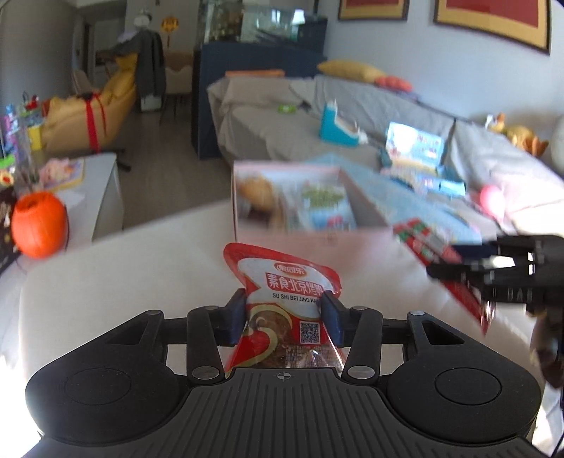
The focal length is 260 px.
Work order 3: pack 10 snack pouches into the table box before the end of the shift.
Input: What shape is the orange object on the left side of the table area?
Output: Round, like a pumpkin
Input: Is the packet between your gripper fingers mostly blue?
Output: No, it's mostly red
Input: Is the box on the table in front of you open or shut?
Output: Open at the top
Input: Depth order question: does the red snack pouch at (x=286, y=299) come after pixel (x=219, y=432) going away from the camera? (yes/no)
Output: yes
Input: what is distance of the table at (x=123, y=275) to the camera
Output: 0.282 m
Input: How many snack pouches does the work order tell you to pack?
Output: The work order says to pack 10 snack pouches.
